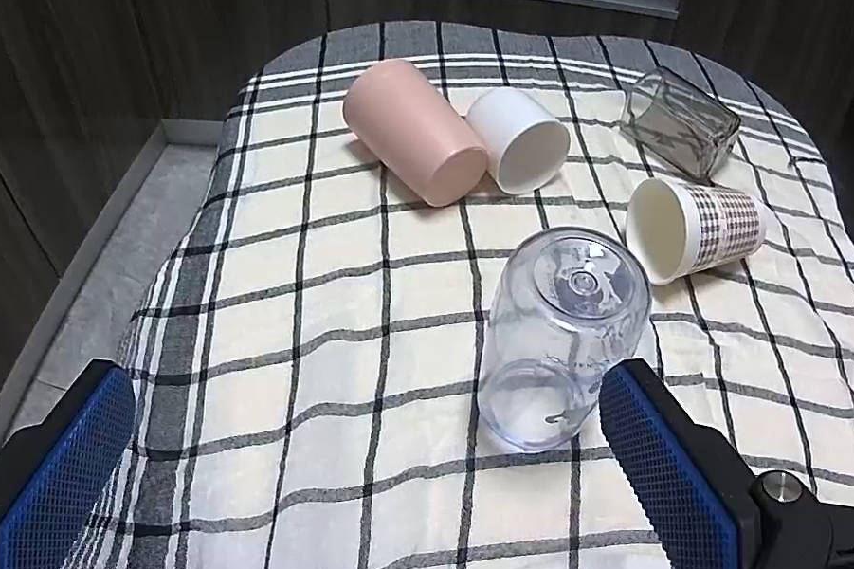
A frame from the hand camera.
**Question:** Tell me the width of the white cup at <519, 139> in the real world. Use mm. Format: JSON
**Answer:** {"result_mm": 58}

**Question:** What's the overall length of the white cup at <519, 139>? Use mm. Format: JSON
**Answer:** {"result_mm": 85}

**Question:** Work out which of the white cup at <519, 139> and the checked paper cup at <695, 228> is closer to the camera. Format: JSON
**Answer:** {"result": "checked paper cup"}

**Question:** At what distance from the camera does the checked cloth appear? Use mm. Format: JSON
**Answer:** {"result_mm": 275}

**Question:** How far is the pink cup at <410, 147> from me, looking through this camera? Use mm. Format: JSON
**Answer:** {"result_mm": 414}

